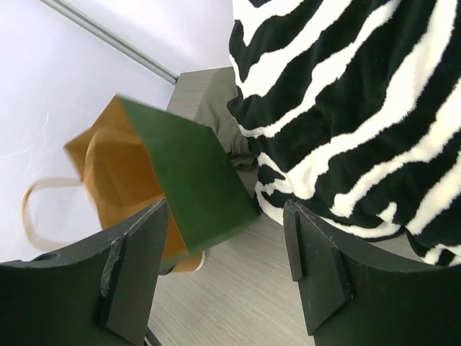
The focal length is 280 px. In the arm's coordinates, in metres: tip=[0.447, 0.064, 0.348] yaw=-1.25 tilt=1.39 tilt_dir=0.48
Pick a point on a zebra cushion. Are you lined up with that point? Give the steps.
Zebra cushion: pixel (346, 108)
Going straight down, the gripper lands at: (391, 270)
Offset right in the image: about 0.037 m, ignoring height (the point only appears left of the landing spot because of the viewpoint)
Offset up in the image: about 0.128 m
Image right, in the arm's axes = (cos(yaw), sin(yaw)) = (cos(-1.25), sin(-1.25)) = (0.315, -0.949)
Image up, in the arm's axes = (-sin(yaw), cos(yaw)) = (0.949, 0.315)
Move = offset right * image right + offset up * image up = 0.037 * (0.315, -0.949) + 0.128 * (0.949, 0.315) = (0.133, 0.005) m
Target = tip + move = (0.447, 0.064) + (0.133, 0.005) = (0.580, 0.069) m
Distance to move = sqrt(0.133^2 + 0.005^2) = 0.133 m
Lined up (within 0.02 m)? 0.133 >= 0.02, so no
